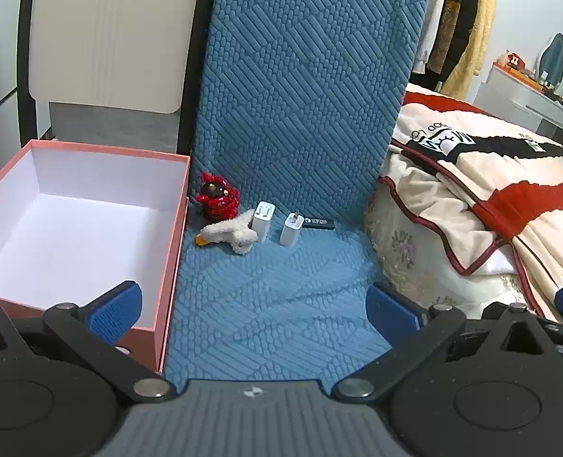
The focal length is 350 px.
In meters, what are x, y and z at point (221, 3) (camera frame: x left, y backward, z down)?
(0.082, -0.425, -0.325)

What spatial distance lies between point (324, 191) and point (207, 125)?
0.251 m

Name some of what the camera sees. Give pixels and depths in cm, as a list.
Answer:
- small black stick [319,222]: 67.6 cm
- blue quilted chair seat [269,302]: 50.4 cm
- open pink box [57,233]: 49.0 cm
- red figurine [217,202]: 54.9 cm
- white plush duck [229,234]: 55.4 cm

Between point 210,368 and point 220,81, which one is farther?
point 220,81

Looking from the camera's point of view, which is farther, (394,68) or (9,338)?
(394,68)

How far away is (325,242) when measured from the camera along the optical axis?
644mm

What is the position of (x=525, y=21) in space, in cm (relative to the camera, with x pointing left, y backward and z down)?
(-186.9, -176.5, -148.1)

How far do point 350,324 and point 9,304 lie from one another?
0.447 m

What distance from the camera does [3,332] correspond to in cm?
6.5

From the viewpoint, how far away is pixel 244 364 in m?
0.416

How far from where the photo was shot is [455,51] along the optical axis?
4.593 feet

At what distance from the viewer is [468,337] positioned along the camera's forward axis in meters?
0.084

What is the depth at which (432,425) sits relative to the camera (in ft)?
0.164

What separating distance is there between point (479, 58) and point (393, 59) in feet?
4.357

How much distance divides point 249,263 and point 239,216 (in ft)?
0.264

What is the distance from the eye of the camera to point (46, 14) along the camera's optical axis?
38.9cm

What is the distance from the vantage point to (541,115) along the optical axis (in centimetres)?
186.0

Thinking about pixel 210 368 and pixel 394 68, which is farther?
pixel 394 68
